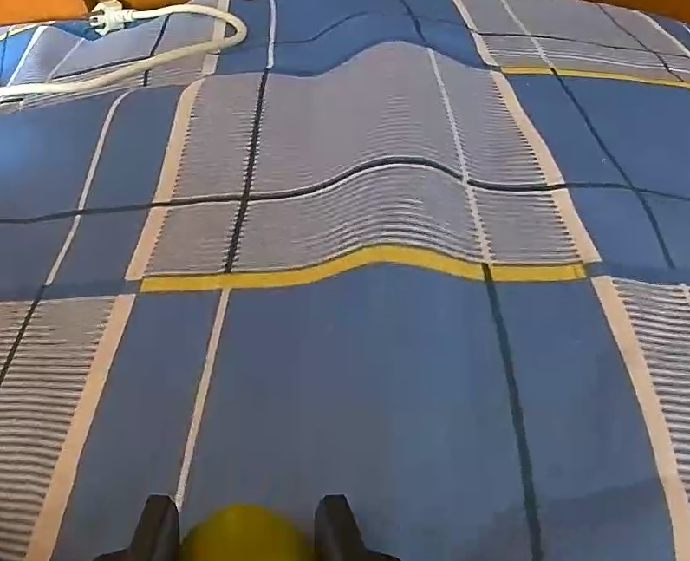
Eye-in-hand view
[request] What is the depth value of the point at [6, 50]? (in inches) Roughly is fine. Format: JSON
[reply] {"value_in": 15}
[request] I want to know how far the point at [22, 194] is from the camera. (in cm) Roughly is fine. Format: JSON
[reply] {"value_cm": 24}
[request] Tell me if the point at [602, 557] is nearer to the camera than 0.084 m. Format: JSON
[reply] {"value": false}
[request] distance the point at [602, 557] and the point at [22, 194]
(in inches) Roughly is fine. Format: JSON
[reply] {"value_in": 11}
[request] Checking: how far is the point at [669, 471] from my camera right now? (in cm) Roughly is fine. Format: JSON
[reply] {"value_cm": 12}
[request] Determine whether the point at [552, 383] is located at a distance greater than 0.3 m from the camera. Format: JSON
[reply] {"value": false}
